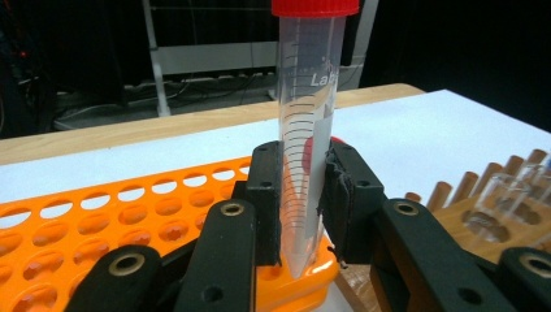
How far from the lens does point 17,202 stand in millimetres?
183

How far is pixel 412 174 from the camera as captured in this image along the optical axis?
32.2 centimetres

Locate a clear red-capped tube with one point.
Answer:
[306, 130]

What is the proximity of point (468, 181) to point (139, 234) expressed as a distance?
22.8 cm

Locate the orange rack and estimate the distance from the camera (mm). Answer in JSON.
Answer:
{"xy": [98, 228], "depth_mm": 176}

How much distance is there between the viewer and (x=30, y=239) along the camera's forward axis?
0.531ft

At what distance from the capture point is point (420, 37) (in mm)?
1199

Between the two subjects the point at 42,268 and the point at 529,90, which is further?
the point at 529,90

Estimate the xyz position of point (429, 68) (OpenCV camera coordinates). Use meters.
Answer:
(0.662, -0.375, 1.194)

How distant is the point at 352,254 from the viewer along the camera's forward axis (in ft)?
0.263

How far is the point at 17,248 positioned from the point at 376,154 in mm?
339

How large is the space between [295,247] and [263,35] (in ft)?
7.034

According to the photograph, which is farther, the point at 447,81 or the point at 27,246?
the point at 447,81

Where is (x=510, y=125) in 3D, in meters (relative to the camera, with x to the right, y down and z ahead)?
(0.385, -0.050, 0.456)

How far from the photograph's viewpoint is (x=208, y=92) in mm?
1947

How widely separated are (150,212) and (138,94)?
6.398 feet

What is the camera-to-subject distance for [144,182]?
0.208 m

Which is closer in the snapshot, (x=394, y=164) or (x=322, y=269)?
(x=322, y=269)

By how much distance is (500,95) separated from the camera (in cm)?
94.0
